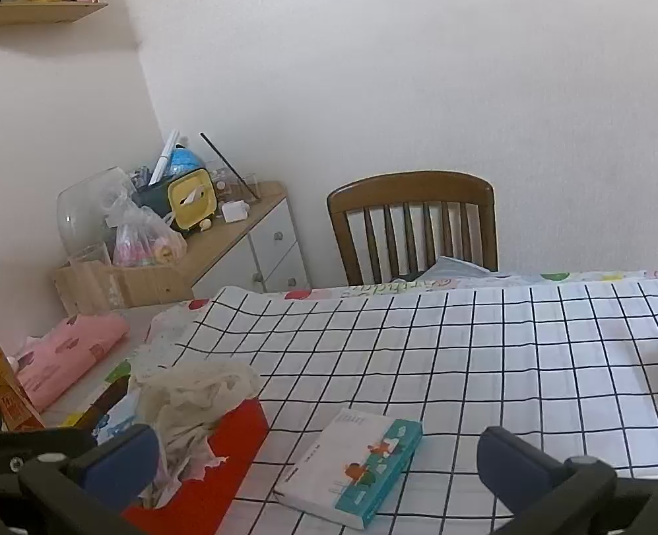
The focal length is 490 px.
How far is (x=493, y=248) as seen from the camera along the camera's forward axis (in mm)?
1141

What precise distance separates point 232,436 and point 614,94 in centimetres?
121.4

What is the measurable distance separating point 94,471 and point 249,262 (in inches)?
40.98

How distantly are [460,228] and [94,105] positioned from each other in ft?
3.265

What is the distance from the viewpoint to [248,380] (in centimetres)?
43.3

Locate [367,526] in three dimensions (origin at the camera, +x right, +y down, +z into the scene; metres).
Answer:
(0.030, 0.194, 0.334)

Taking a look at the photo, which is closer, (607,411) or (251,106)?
(607,411)

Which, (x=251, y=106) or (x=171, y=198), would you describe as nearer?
(x=171, y=198)

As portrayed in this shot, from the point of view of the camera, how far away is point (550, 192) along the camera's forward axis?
3.985ft

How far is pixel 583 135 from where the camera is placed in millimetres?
1131

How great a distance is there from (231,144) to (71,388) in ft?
3.001

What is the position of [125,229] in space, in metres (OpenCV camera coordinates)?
(-0.403, -0.082, 0.921)

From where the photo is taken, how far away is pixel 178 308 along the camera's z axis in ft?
2.680

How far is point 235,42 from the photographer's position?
1.255m

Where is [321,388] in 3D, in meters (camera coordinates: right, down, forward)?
(-0.008, 0.131, 0.526)

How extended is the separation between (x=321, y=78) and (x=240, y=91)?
0.774ft

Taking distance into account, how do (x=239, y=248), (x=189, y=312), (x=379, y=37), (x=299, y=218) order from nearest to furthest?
(x=189, y=312) → (x=239, y=248) → (x=379, y=37) → (x=299, y=218)

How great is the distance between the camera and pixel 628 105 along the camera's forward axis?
3.487 ft

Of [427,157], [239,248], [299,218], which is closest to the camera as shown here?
[239,248]

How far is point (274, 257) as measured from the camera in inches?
49.16

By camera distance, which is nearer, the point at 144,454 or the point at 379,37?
the point at 144,454

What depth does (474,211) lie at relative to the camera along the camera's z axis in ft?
3.849

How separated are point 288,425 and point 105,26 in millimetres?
1248
